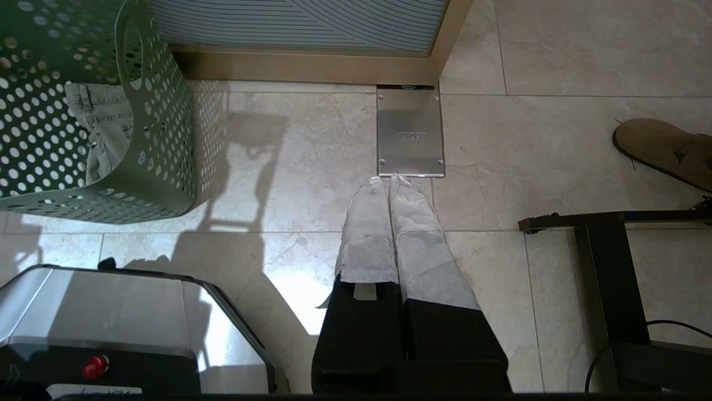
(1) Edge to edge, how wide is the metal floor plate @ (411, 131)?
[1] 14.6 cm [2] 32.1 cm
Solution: 1
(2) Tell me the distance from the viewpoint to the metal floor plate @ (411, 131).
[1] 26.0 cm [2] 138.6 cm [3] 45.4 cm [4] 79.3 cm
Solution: 4
